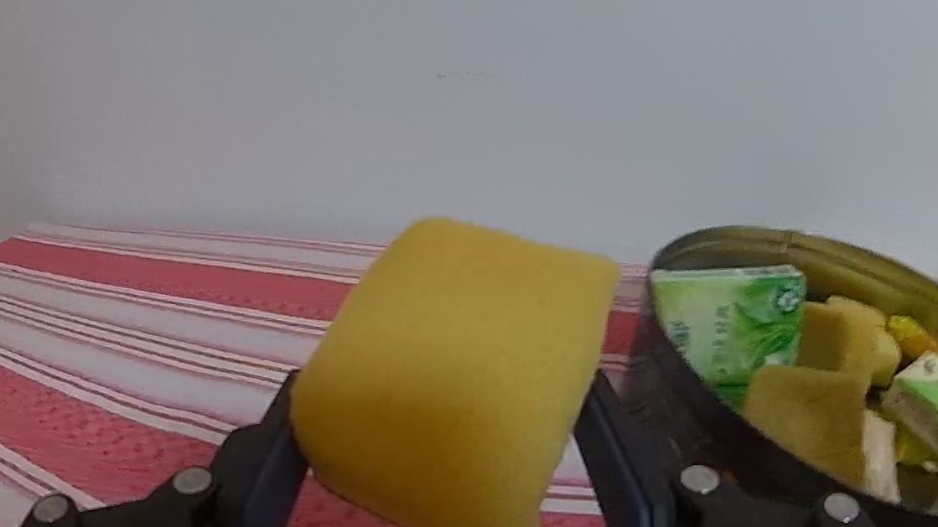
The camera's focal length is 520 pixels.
Operator: What's the grasp width for the yellow sponge?
Robot: 0.053 meters
Operator: Along the viewing direction, how far away is the yellow sponge?
Robot: 0.091 meters
